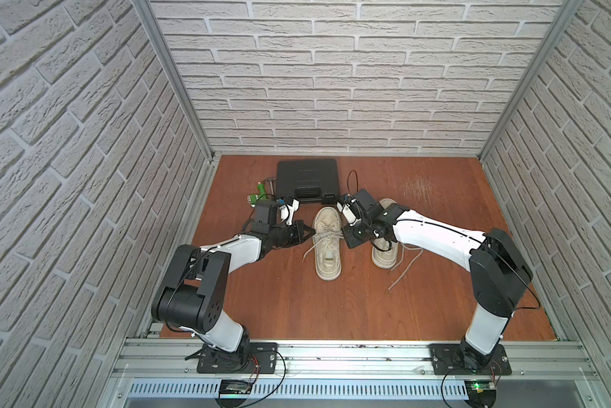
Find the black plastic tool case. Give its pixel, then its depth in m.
(313, 178), 1.101 m
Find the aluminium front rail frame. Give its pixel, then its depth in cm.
(555, 379), 75.3 cm
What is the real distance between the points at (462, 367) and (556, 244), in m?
0.462
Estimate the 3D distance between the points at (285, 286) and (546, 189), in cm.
86.7
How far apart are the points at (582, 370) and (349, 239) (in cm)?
68.9
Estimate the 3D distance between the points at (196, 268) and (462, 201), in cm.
93.6
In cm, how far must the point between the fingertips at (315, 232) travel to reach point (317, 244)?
3.8
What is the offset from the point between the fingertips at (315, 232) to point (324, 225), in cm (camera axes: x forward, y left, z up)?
4.3, -2.7, 1.5
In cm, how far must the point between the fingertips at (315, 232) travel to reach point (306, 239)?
6.4
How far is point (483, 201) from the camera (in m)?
1.088
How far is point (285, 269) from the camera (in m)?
0.913
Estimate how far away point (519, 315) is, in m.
0.838
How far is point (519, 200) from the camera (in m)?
1.035
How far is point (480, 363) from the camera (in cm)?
66.3
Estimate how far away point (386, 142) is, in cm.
123.1
